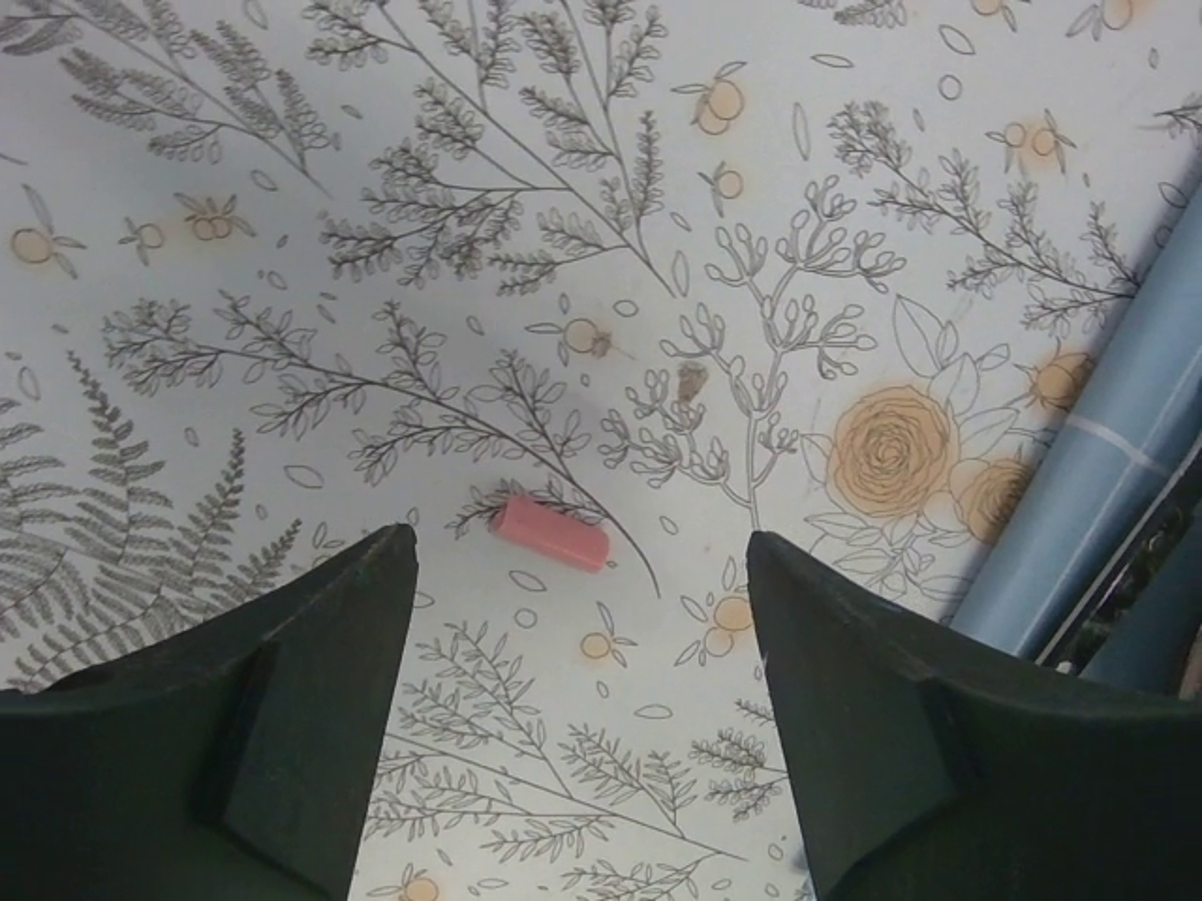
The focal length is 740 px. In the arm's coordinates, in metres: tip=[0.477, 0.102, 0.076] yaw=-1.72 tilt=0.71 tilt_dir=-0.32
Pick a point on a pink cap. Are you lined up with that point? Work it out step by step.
Pink cap: at (577, 543)
Where the gripper would land if lowered vertically: (553, 486)
Gap right in the picture ~ 0.006 m
Gap up in the picture ~ -0.016 m
Picture right, in the arm's axes = (cos(yaw), sin(yaw)) = (cos(-1.72), sin(-1.72)) = (-0.149, -0.989)
Picture up, in the arm's axes = (-sin(yaw), cos(yaw)) = (0.989, -0.149)
Move = gap right * picture right + gap up * picture up = 0.006 * (-0.149, -0.989) + (-0.016) * (0.989, -0.149) = (-0.017, -0.004) m
Goal = tip + move = (0.477, 0.102) + (-0.017, -0.004) = (0.460, 0.098) m
Length of the move = sqrt((-0.017)**2 + (-0.004)**2) = 0.017 m
Lined up (within 0.02 m)? 0.017 < 0.02, so yes
